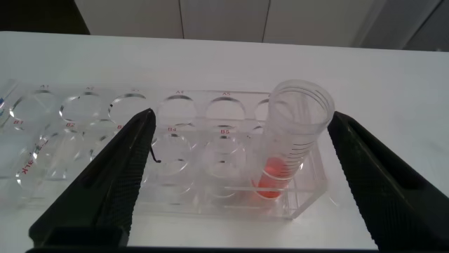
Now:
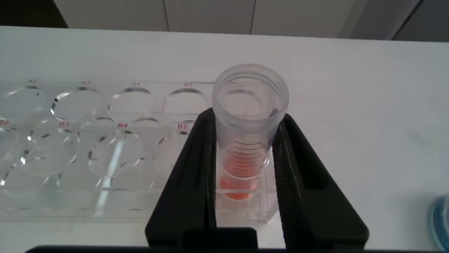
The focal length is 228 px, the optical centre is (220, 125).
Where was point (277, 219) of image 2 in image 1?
[305, 217]
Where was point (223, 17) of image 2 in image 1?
[237, 24]
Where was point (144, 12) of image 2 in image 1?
[160, 19]
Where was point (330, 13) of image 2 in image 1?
[343, 21]
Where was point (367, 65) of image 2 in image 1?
[383, 75]
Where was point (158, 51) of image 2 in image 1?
[187, 61]
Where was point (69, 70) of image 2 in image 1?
[107, 78]
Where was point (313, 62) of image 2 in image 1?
[331, 73]
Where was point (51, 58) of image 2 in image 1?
[91, 67]
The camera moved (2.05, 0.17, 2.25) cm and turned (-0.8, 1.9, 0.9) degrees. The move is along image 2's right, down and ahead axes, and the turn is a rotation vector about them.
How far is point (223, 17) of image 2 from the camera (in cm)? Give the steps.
Same point in image 1: (237, 24)
Lens distortion: small
Without the rotation = (237, 24) rotated by (0.8, -1.9, -0.9) degrees = (228, 20)
Shift in x = 228 - 223 = 5 px, too small to triangulate
Estimated depth ~ 100.9 cm
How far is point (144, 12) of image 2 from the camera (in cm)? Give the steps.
Same point in image 1: (160, 19)
Lens distortion: small
Without the rotation = (160, 19) rotated by (0.8, -1.9, -0.9) degrees = (150, 15)
Shift in x = 150 - 144 = 6 px, too small to triangulate
Estimated depth ~ 97.7 cm
